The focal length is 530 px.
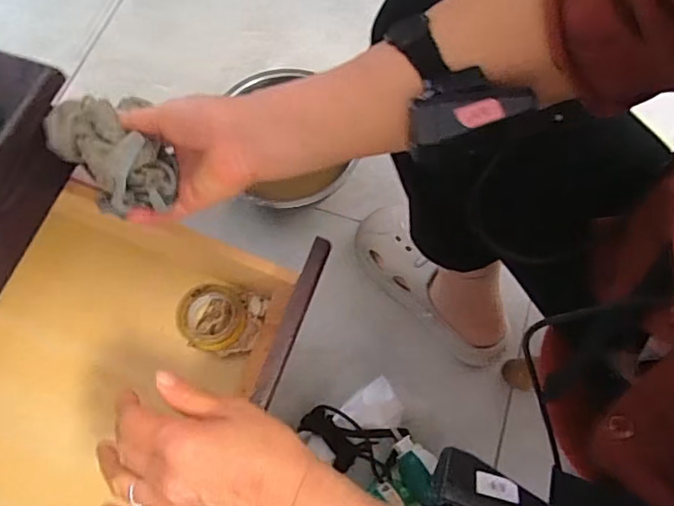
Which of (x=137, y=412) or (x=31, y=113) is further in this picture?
(x=31, y=113)

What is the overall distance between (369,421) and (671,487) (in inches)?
13.02

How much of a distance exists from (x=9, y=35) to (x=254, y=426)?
0.807 metres

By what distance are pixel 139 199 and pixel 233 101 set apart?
106 millimetres

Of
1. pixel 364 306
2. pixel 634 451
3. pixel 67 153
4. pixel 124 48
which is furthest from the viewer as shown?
pixel 124 48

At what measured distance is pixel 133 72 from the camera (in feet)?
2.731

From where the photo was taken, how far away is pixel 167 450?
28.3 cm

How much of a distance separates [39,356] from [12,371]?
0.078 feet

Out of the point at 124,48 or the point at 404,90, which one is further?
the point at 124,48

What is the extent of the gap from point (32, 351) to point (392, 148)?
0.381 meters

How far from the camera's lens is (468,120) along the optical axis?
287mm

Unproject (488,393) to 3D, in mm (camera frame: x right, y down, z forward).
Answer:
(194, 181, 686)

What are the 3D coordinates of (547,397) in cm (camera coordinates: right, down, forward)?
(17.0, 11.6, 43.1)

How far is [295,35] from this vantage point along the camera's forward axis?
0.866 m

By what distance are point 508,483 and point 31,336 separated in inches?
16.86

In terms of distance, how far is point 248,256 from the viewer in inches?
18.13

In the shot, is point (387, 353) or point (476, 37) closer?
point (476, 37)

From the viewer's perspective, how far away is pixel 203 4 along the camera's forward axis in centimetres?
87.9

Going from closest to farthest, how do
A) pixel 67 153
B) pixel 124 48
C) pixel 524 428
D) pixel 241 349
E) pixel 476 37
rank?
pixel 476 37
pixel 67 153
pixel 241 349
pixel 524 428
pixel 124 48

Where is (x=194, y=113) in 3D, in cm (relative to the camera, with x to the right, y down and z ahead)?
(-9.3, -9.1, 34.9)

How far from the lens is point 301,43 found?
86.6cm

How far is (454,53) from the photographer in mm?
306

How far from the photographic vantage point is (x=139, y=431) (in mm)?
299
